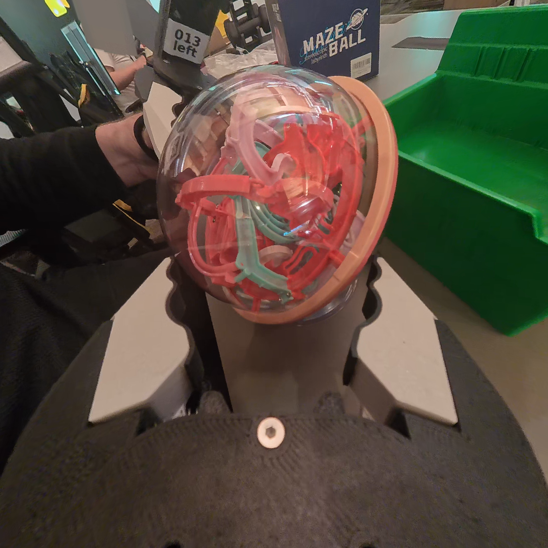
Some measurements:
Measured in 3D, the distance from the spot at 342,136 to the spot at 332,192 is 2.7 cm.
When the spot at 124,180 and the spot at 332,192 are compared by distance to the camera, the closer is the spot at 332,192.
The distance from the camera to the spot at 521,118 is 24.1 cm.
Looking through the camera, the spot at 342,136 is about 10.7 cm away.
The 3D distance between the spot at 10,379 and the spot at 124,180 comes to 24.3 cm.
